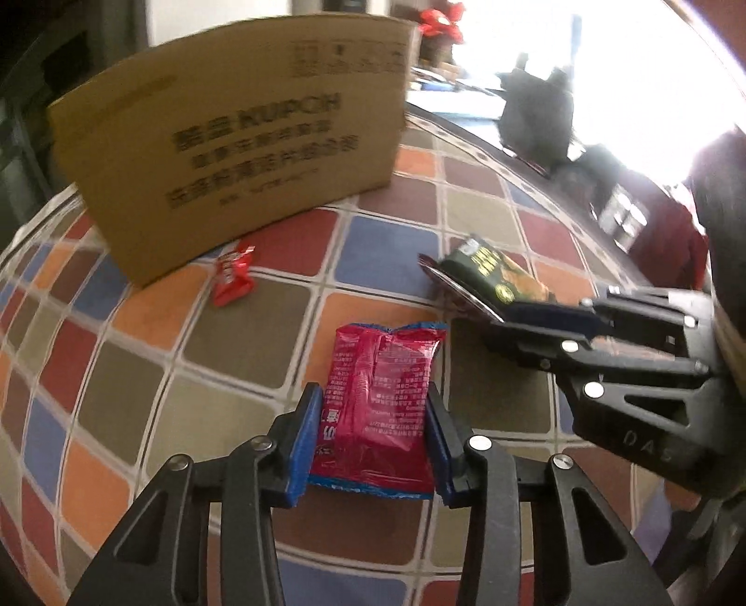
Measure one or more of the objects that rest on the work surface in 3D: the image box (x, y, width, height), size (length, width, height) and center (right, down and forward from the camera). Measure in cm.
1. small red candy wrapper: [212, 246, 43, 61], [3.7, 2.7, 1.6], [-8.8, -1.9, 16.5] cm

